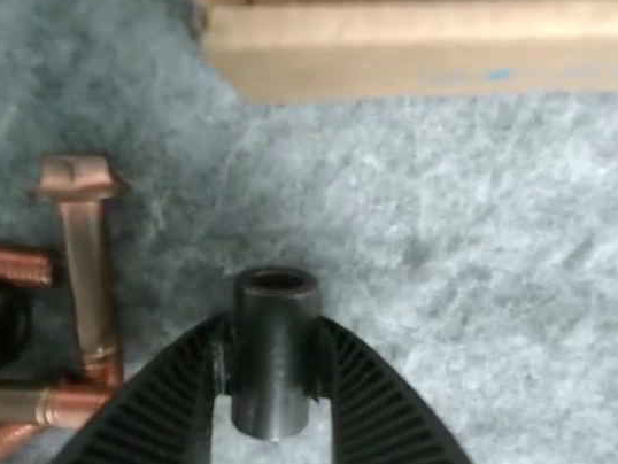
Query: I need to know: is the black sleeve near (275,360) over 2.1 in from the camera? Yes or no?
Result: Yes.
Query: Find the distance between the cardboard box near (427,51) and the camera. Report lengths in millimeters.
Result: Approx. 72 mm.
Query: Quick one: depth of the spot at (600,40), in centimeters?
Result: Approx. 6.8 cm.
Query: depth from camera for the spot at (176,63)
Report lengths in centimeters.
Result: Approx. 11.7 cm.
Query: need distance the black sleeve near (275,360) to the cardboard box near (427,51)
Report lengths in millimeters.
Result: Approx. 66 mm.
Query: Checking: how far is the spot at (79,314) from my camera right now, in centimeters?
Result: Approx. 11.6 cm.
